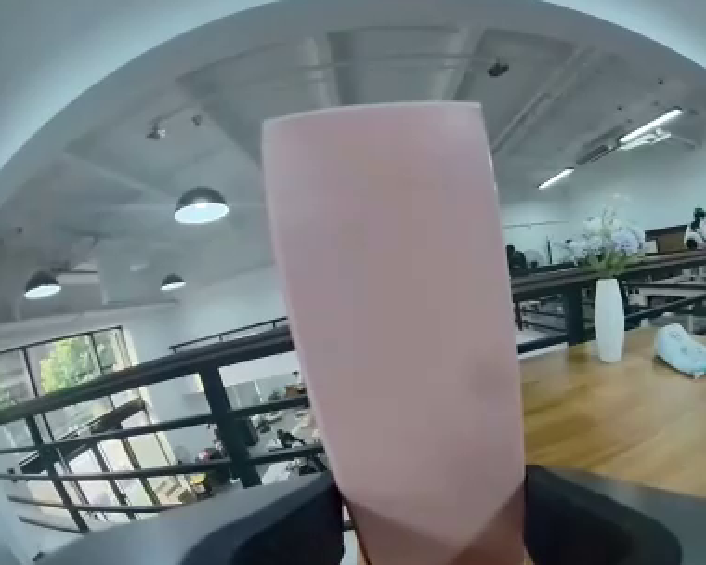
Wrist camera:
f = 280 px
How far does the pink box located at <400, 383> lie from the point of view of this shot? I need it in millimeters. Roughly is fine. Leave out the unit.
67
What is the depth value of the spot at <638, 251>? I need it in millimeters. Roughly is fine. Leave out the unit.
414
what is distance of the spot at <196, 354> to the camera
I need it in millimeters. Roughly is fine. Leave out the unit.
893
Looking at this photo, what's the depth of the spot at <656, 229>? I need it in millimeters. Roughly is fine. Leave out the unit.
3446
